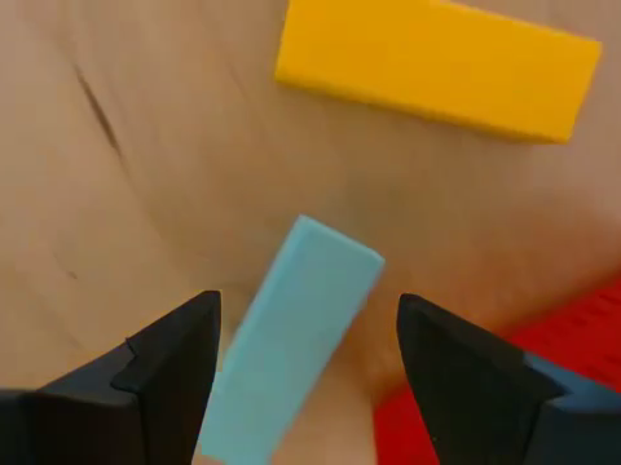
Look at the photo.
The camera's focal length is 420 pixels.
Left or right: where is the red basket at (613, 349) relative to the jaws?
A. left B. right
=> B. right
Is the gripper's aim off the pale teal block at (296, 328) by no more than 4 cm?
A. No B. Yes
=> B. Yes
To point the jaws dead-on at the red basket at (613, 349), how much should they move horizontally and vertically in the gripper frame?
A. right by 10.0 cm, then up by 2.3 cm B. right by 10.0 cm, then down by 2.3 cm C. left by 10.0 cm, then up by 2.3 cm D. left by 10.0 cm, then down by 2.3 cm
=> B. right by 10.0 cm, then down by 2.3 cm
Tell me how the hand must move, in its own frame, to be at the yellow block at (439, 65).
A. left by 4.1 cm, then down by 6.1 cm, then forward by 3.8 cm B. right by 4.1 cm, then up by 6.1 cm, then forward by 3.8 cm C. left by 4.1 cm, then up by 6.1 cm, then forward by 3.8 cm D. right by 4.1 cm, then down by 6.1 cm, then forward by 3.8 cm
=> B. right by 4.1 cm, then up by 6.1 cm, then forward by 3.8 cm
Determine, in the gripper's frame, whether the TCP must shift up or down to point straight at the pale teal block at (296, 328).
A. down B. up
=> A. down
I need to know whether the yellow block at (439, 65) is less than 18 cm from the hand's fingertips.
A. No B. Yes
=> B. Yes
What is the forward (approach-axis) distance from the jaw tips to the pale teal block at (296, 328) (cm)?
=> 3.1 cm
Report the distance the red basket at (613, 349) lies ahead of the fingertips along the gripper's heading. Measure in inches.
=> 0.6 in
